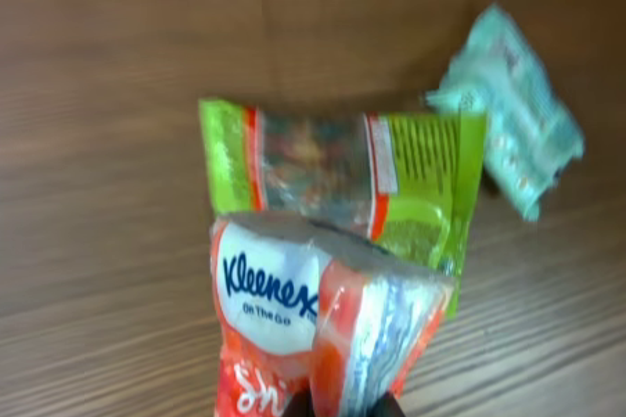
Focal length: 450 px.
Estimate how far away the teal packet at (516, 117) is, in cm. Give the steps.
Actual size ≈ 11.4 cm
Edges: (460, 50), (561, 171)
Size in the image = √((561 - 460)² + (171 - 50)²) = 158 px
Distance = focal length · actual size / size in the image = 450 · 11.4 / 158 = 32.5 cm
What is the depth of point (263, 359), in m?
0.094
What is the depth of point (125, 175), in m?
0.264
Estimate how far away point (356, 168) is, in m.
0.266
